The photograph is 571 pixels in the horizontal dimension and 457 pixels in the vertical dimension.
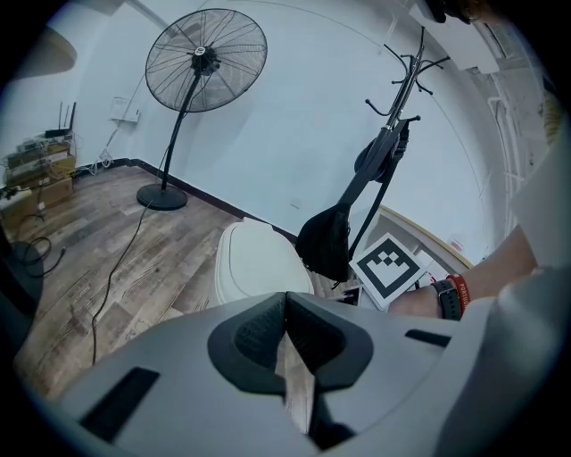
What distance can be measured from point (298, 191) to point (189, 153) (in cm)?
108.6

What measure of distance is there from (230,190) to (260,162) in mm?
372

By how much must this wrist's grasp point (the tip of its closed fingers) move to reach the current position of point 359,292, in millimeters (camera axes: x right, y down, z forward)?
(72, 18, 17)

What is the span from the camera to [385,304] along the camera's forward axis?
105 millimetres

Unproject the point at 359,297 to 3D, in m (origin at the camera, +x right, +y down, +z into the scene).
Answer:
(0.080, 0.077, 0.125)

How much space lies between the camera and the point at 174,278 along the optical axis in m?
0.504

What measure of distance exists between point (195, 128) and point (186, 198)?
655 millimetres

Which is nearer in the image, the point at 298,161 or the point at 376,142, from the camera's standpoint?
the point at 376,142

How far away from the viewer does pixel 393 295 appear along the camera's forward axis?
10.5cm

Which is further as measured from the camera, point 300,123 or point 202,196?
point 202,196

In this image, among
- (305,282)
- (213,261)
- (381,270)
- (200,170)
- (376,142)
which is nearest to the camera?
(381,270)

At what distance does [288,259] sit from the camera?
0.350 m

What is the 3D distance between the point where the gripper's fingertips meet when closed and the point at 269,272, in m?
0.173

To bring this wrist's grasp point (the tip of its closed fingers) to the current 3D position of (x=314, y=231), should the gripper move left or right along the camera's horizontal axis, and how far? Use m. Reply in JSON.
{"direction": "right", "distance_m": 0.105}

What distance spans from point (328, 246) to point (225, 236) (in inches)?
14.51

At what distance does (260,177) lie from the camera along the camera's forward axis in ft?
3.681

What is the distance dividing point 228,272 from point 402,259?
0.257 meters

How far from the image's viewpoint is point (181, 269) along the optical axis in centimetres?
56.5

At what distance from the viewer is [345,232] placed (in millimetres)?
473

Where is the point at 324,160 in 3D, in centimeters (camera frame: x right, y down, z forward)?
(32.5, -55.9, 105.8)

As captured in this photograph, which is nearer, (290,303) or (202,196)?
(290,303)

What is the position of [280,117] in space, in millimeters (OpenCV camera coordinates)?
(-42, -881, 922)

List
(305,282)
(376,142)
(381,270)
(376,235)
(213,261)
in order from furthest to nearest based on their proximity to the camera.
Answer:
(376,235) → (213,261) → (376,142) → (305,282) → (381,270)

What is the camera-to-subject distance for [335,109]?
87.8 cm

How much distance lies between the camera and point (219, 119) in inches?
35.89

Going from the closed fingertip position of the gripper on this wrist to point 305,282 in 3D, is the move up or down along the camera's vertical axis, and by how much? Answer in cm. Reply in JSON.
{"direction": "down", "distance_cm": 8.0}

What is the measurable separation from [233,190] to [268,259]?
1.043 meters
